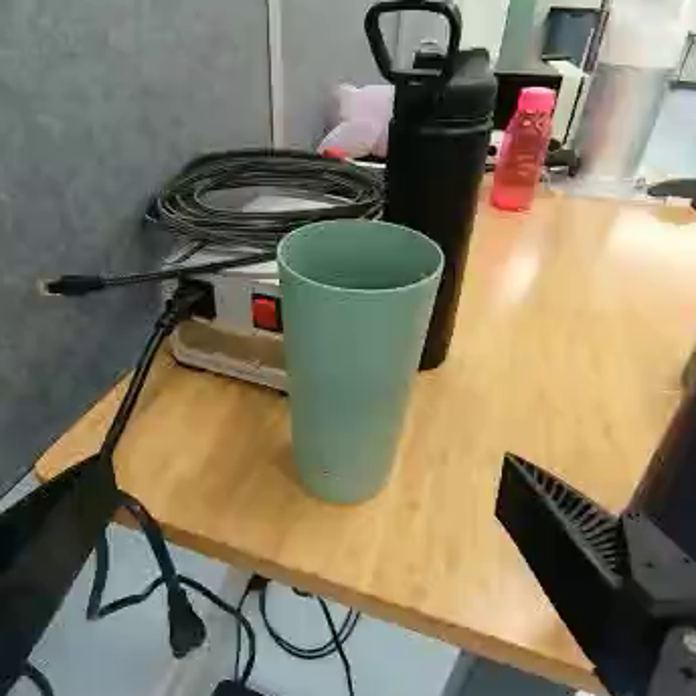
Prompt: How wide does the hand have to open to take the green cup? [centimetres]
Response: 7.5 centimeters.

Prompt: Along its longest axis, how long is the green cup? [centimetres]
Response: 18.3 centimeters.

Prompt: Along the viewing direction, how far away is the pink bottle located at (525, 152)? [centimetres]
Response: 74.0 centimeters.

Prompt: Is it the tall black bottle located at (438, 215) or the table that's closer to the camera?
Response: The tall black bottle.

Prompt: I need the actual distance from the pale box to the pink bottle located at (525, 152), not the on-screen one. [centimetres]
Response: 59.4 centimeters.

